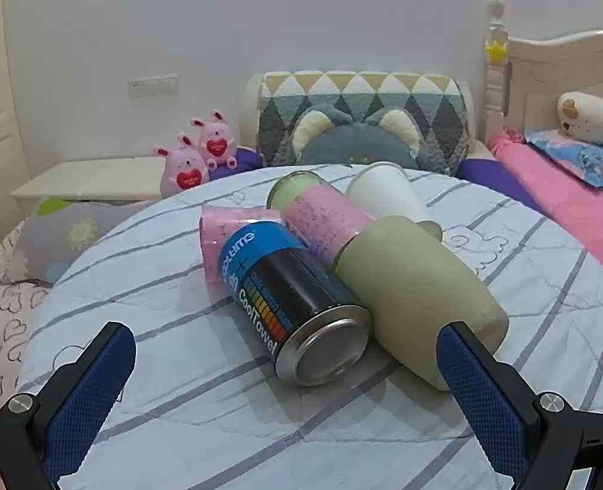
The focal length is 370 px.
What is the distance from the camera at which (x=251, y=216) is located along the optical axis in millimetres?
289

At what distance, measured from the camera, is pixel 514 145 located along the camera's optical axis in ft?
3.51

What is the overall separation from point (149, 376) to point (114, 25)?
1.49 metres

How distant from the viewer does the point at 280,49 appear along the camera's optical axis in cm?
115.0

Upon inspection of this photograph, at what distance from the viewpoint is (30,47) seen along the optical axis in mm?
1219

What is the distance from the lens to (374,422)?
18.9 cm

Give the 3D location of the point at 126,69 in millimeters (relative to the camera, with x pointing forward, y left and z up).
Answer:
(1254, 712, 709)

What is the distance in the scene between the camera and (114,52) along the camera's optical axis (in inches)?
47.81

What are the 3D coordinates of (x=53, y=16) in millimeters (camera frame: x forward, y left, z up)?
(1132, 1110, 1009)

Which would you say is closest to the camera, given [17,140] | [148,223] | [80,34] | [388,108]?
[148,223]

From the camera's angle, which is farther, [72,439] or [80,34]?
[80,34]

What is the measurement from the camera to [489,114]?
1100 mm

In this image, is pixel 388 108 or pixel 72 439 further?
pixel 388 108

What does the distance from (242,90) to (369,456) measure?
51.14 inches

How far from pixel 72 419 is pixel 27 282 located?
4.108 ft

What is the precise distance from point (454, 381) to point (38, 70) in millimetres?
1965

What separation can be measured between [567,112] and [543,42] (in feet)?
0.93

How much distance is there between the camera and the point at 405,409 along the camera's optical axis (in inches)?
7.67

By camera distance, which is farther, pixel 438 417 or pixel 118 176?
pixel 118 176

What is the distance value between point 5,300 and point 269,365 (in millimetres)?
1144

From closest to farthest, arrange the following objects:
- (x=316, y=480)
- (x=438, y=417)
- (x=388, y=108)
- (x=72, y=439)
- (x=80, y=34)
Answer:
1. (x=72, y=439)
2. (x=316, y=480)
3. (x=438, y=417)
4. (x=388, y=108)
5. (x=80, y=34)

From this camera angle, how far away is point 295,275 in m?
0.21

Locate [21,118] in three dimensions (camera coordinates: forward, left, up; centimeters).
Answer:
(143.8, 147.2, 64.0)
